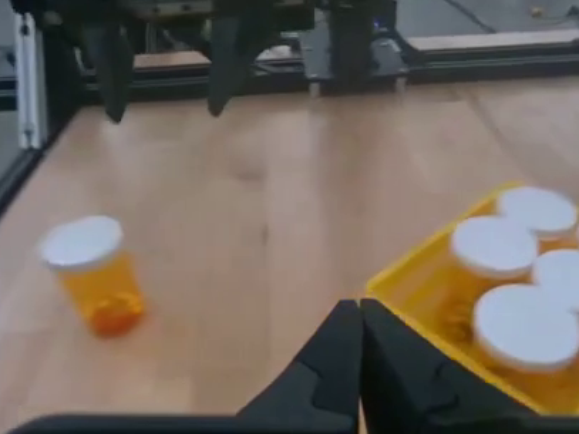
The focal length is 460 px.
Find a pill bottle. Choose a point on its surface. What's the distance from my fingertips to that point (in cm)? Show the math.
Where the fingertips would meet: at (357, 329), depth ≈ 10.9 cm
Pill bottle: at (84, 256), depth ≈ 25.9 cm
Ahead = object depth - fingertip depth = 25.9 - 10.9 = 15.0 cm
Right of the fingertips ≈ -13.9 cm
Down from the fingertips ≈ -1.5 cm
Distance = √(ahead² + right² + down²) = √(15.0² + (-13.9)² + (-1.5)²) = 20.5 cm
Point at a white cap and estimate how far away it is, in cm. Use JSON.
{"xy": [528, 330], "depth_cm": 20.6}
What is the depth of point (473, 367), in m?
0.209
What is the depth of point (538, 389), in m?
0.204
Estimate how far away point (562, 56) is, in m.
0.621
